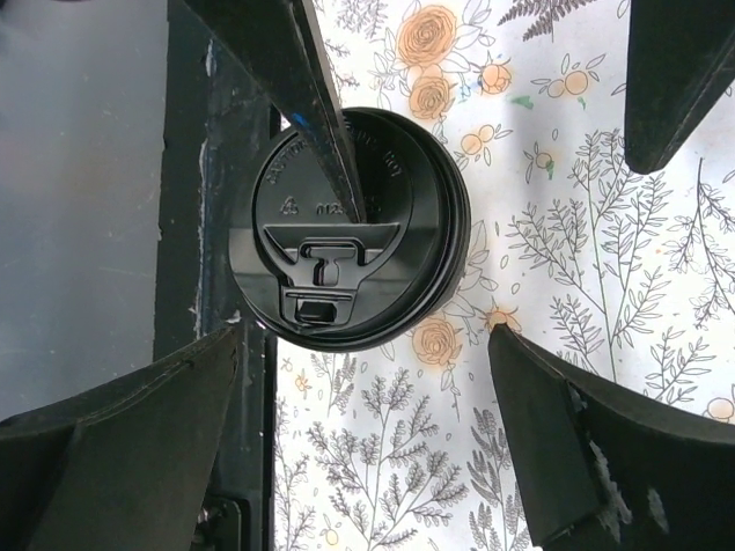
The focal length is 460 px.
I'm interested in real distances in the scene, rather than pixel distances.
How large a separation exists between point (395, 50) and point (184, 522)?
0.928 feet

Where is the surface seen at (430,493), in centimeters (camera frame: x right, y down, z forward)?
(3.5, 12.1, 25.0)

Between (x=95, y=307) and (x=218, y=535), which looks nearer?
(x=218, y=535)

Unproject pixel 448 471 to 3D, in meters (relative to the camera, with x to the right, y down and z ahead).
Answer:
(0.044, 0.108, 0.247)

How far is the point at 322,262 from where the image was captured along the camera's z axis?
15.4cm

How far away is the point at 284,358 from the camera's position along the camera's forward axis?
1.011ft

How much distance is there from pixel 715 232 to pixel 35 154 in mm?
633

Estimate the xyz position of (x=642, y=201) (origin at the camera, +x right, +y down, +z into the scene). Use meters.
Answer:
(0.132, -0.035, 0.216)

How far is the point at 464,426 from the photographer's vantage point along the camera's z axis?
246 millimetres

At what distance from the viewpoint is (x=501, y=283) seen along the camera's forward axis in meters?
0.244

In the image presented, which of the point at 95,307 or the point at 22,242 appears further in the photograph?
the point at 22,242

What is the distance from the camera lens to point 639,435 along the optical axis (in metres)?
0.068

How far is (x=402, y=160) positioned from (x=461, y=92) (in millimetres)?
149

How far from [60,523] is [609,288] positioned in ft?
0.739

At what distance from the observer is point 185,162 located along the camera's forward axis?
0.381 m

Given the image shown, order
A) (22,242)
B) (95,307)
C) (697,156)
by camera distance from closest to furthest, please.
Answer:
(697,156) < (95,307) < (22,242)

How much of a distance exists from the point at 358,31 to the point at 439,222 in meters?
0.230

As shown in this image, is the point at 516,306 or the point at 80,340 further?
the point at 80,340

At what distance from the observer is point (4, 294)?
0.517 meters

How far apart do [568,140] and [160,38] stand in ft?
1.245

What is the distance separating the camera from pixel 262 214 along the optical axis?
169 millimetres

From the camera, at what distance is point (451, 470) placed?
24.6cm

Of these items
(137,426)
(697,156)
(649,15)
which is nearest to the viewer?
(137,426)
